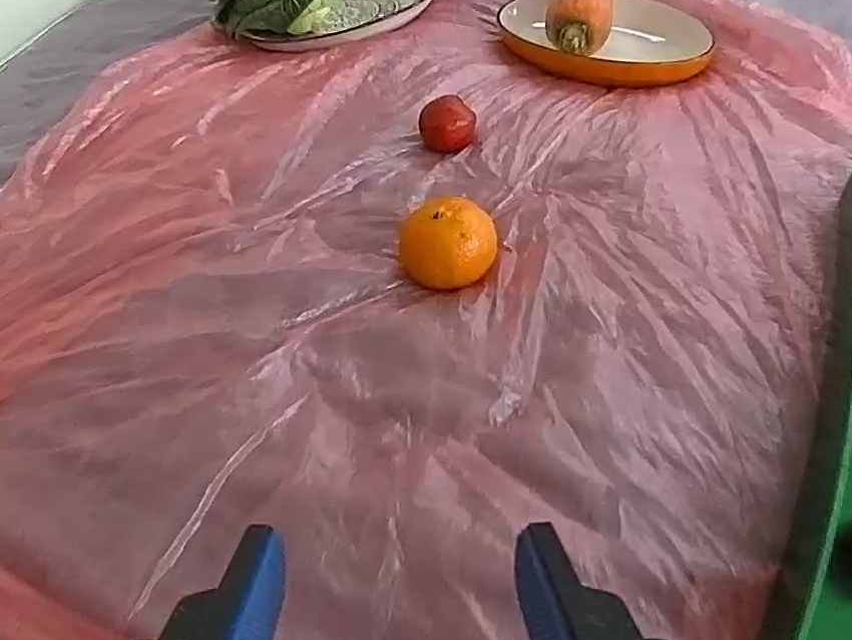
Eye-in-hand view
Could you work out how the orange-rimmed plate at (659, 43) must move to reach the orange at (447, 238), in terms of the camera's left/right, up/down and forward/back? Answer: left: 18.2 centimeters, down: 19.9 centimeters, back: 12.9 centimeters
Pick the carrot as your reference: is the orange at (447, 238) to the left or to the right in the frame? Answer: left
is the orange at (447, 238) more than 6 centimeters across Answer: no
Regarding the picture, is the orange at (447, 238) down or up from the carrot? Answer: down
